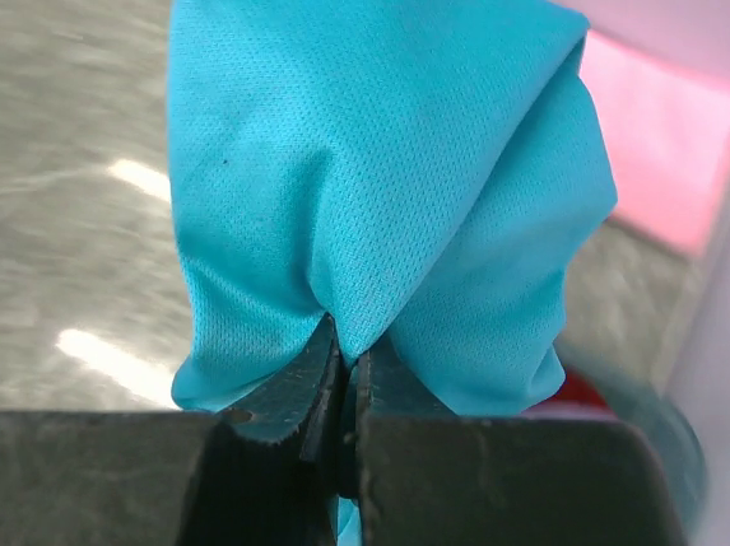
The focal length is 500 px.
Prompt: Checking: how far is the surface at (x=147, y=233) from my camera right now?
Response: 21.8 inches.

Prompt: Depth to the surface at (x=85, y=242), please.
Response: 21.7 inches.

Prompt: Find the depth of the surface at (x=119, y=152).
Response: 22.2 inches.

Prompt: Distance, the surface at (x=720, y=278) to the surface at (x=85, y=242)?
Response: 27.6 inches.

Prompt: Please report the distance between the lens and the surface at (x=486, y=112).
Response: 4.7 inches.

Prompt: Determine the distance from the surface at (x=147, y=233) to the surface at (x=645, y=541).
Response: 23.1 inches.

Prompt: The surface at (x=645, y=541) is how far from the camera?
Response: 1.1 inches.

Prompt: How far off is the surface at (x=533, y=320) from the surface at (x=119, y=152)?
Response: 21.6 inches.

